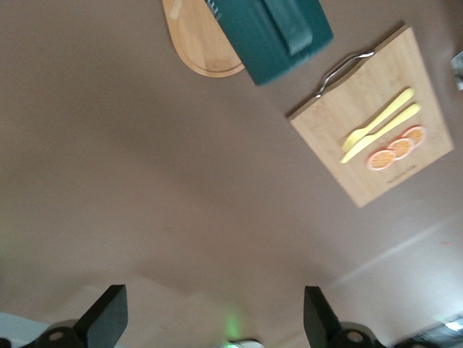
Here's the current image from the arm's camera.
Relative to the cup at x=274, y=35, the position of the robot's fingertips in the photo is lower.
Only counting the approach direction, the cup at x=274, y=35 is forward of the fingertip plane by 72 millimeters.
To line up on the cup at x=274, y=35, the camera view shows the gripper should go up.
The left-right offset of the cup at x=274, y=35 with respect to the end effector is 40 millimeters to the right.
